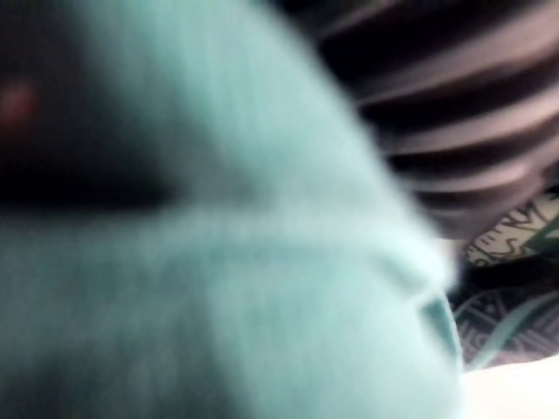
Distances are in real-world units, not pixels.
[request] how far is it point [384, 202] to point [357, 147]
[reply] ~0.7 inches
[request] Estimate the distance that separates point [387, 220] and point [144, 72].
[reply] ~2.4 inches
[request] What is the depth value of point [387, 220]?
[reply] ~2.8 inches
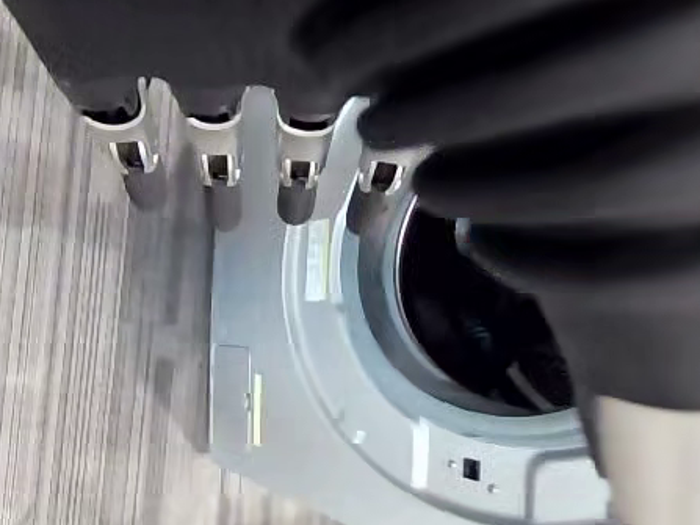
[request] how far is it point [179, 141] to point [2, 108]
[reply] ~8.5 inches
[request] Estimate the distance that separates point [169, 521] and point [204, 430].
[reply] ~5.3 inches
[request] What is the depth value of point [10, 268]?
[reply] ~20.6 inches
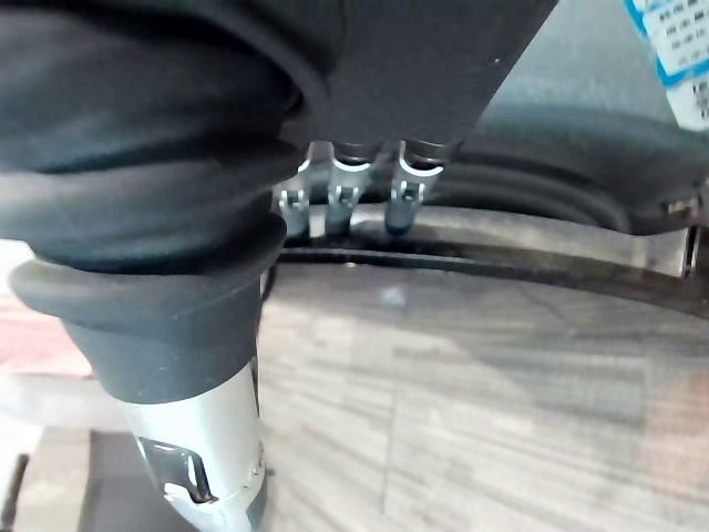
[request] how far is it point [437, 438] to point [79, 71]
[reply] ~5.2 inches
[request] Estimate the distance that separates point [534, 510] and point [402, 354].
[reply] ~2.6 inches
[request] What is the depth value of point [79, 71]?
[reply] ~1.2 inches
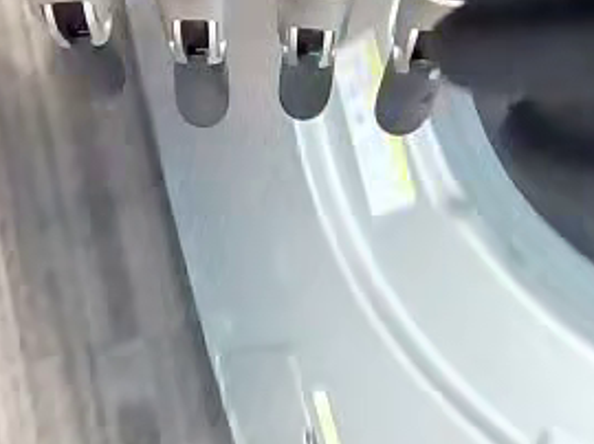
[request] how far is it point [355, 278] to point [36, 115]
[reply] ~10.5 inches
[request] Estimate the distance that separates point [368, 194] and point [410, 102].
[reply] ~8.3 inches
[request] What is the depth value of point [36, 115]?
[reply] ~19.1 inches
